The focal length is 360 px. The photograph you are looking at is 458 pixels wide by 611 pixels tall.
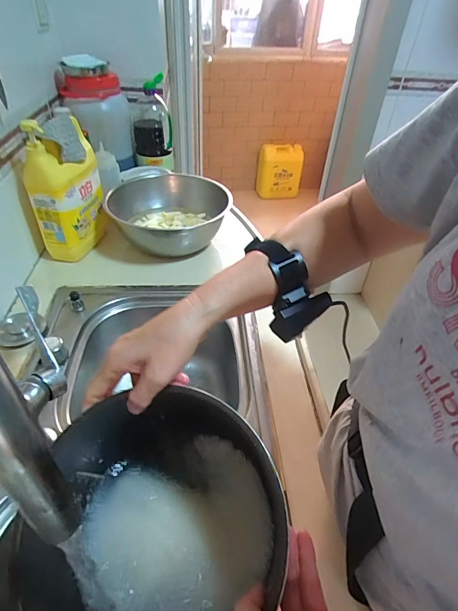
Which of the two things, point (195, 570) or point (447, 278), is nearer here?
point (447, 278)

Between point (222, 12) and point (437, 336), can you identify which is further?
point (222, 12)

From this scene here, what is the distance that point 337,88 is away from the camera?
226.3 centimetres

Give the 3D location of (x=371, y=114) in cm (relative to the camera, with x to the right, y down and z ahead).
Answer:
(52.4, -70.0, 133.6)

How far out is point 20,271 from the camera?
0.752m

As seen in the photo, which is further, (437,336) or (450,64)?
(450,64)

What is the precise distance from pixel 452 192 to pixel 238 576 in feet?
1.320

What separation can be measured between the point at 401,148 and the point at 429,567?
31.6 cm

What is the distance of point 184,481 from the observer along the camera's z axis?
457mm

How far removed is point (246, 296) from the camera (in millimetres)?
360

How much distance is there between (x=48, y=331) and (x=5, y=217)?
0.781 feet

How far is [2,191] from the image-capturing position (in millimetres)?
643

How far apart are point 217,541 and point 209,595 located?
0.047 metres

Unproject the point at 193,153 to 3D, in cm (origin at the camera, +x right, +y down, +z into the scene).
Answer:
(-21.5, -91.7, 220.2)

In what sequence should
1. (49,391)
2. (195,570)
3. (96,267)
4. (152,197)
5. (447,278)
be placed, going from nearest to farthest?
(447,278)
(195,570)
(49,391)
(96,267)
(152,197)

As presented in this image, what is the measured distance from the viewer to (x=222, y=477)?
44.7 centimetres

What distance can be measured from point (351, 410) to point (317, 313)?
0.112 meters

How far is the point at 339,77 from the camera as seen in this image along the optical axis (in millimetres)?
2254

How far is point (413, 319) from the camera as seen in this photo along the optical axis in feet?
0.843

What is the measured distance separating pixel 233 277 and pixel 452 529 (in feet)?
0.822

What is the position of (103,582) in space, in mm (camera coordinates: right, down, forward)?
(-126, 279, 366)

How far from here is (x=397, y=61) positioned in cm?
123.3

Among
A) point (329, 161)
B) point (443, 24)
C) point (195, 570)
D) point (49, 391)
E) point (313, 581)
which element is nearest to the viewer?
point (313, 581)
